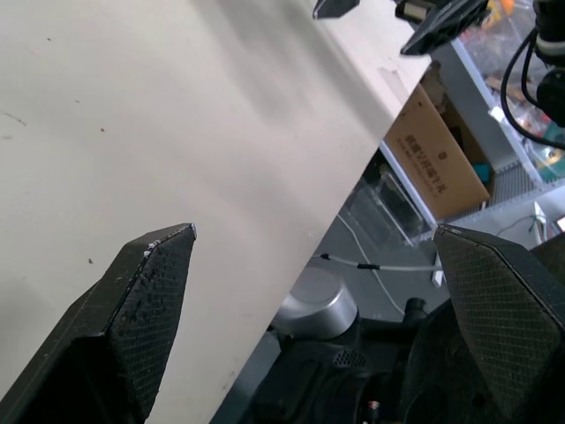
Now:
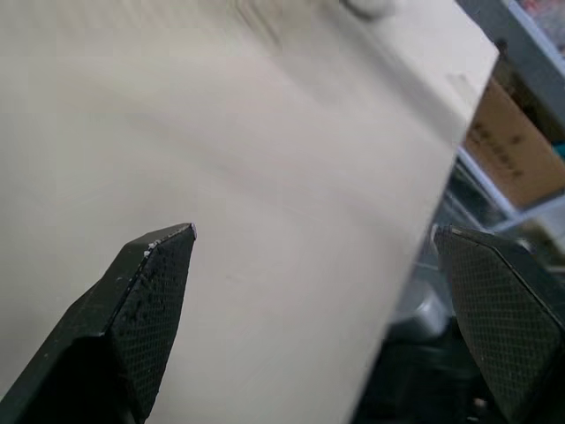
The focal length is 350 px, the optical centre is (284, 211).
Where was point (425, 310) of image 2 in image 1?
[336, 304]
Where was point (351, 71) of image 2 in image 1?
[274, 36]
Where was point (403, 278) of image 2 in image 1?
[303, 262]
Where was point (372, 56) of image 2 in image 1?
[302, 29]
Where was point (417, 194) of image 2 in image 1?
[332, 176]
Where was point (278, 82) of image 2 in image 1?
[179, 22]
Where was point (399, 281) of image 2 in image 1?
[298, 265]
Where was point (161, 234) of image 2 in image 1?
on the gripper
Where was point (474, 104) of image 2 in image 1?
[403, 101]
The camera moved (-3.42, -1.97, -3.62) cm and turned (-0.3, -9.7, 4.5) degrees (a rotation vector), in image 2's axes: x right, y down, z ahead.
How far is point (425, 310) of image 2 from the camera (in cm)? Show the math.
In image 1: (336, 304)
Lens distortion: small
Without the rotation = (336, 304) rotated by (0.3, 9.7, -4.5) degrees = (406, 299)
Disparity in x = 406 - 425 = -19 px
Pixels from centre = 406 - 284 = 122 px
Depth = (focal length × move right - pixels from centre × move ahead) / disparity = (350 × (-3.42) - 122 × (-3.62)) / (-19) = (-1197 - (-441.64)) / (-19) = -755.36 / (-19) = 39.8 cm
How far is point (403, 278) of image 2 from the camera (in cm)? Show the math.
In image 1: (303, 262)
Lens distortion: small
Without the rotation = (303, 262) rotated by (0.3, 9.7, -4.5) degrees = (367, 257)
Disparity in x = 367 - 403 = -36 px
Pixels from centre = 367 - 284 = 83 px
Depth = (focal length × move right - pixels from centre × move ahead) / disparity = (350 × (-3.42) - 83 × (-3.62)) / (-36) = (-1197 - (-300.46)) / (-36) = -896.54 / (-36) = 24.9 cm
